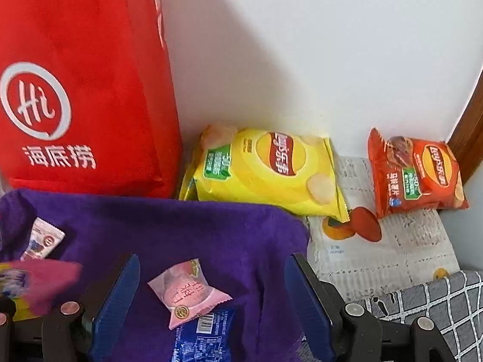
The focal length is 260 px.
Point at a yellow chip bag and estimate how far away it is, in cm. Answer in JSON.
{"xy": [271, 171], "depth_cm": 27.8}
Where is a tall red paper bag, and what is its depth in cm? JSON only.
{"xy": [58, 69], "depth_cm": 15.9}
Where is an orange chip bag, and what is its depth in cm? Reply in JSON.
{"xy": [417, 176], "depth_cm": 27.4}
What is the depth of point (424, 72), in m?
0.240
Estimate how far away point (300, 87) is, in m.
0.286
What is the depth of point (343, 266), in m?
0.244
